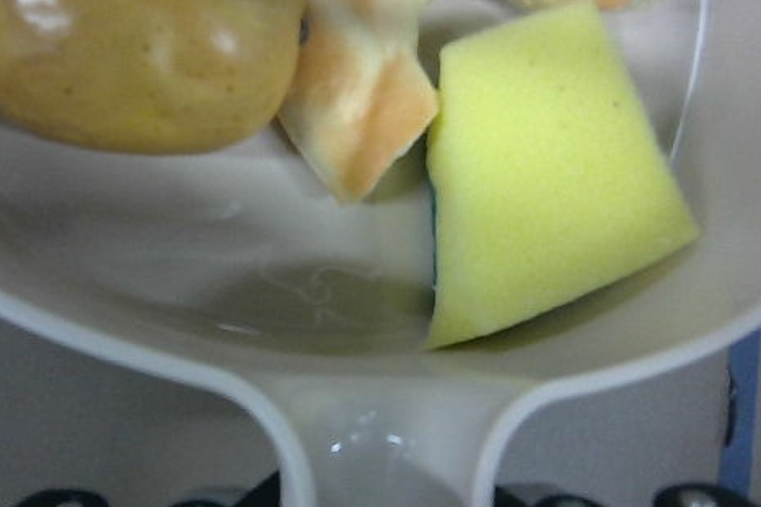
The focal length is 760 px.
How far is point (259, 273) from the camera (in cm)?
18.8
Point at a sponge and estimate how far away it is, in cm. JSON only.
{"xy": [559, 199], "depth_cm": 17.2}
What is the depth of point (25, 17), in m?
0.138
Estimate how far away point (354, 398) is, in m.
0.121
